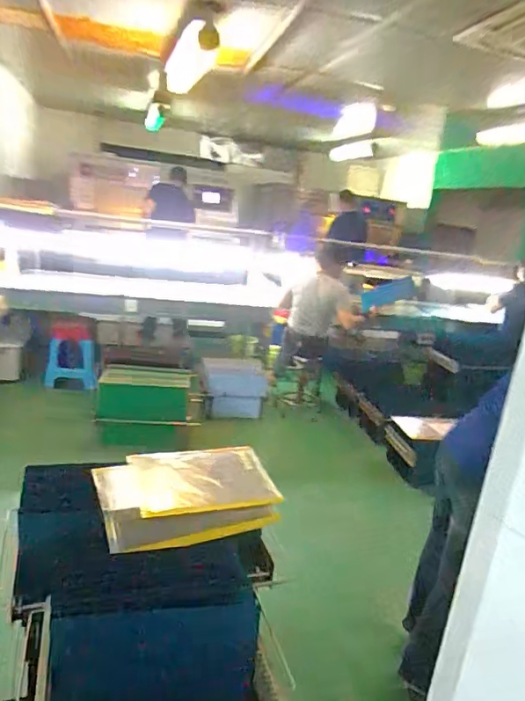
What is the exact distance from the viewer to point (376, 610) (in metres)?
2.304

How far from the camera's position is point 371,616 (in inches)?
88.92

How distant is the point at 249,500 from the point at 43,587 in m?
0.555

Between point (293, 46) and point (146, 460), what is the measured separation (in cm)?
214.0

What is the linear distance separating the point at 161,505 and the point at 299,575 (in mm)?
1365

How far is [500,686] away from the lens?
0.810 metres

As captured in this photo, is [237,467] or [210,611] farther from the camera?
[237,467]

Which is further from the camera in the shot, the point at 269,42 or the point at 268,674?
the point at 269,42

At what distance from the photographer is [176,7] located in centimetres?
215.5

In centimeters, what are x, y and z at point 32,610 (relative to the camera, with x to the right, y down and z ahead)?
(-53.3, 60.4, 118.2)

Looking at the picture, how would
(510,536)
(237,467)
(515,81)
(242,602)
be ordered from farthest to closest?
(515,81)
(237,467)
(242,602)
(510,536)

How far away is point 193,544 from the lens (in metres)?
1.310

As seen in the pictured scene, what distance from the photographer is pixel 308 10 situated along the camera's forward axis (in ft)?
6.879

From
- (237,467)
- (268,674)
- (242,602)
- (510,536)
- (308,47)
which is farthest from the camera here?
(308,47)

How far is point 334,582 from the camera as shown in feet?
8.036

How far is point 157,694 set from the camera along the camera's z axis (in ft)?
3.477

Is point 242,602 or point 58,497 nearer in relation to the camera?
point 242,602

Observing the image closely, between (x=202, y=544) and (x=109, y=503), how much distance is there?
27.8cm

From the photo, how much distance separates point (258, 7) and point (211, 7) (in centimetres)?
32.0

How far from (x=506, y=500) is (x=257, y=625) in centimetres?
62.8

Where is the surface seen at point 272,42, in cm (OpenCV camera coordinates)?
(4.9, -148.6, 259.5)

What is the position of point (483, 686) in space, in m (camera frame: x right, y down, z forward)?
(0.374, 0.570, 0.834)

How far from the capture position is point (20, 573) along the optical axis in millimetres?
1257
